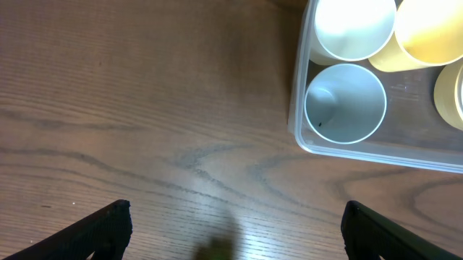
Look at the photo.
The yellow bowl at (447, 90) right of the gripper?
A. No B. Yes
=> B.
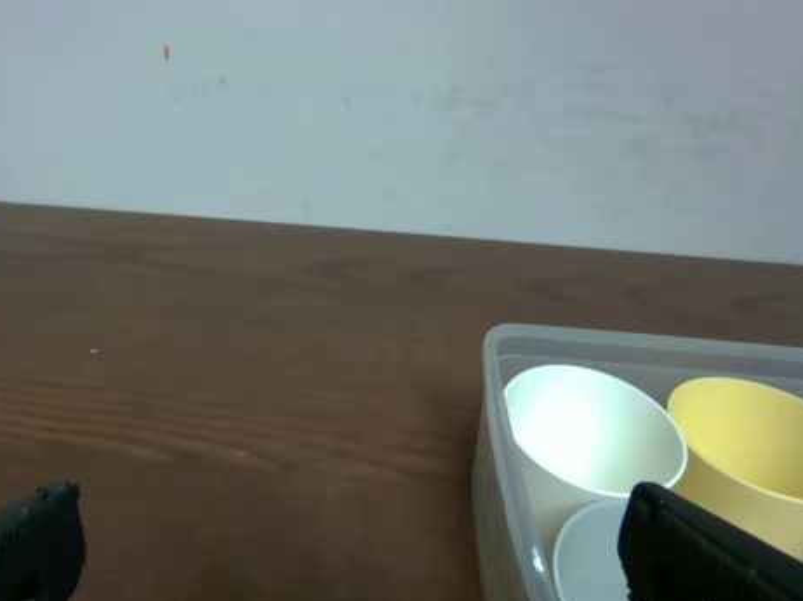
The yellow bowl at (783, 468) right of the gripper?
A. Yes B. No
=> A.
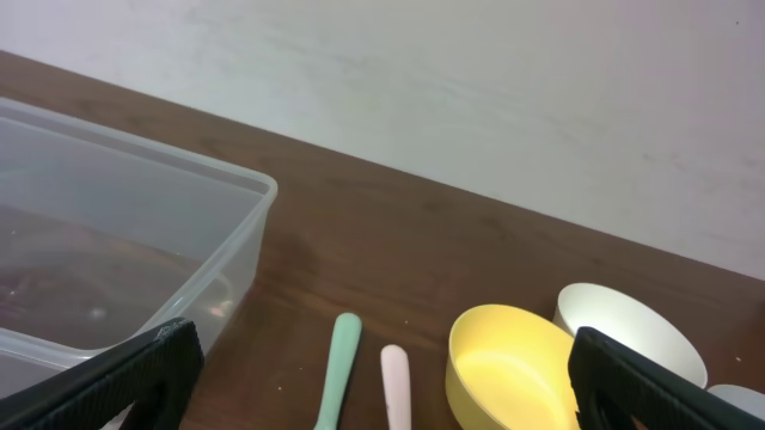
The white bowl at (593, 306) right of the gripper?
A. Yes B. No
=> A.
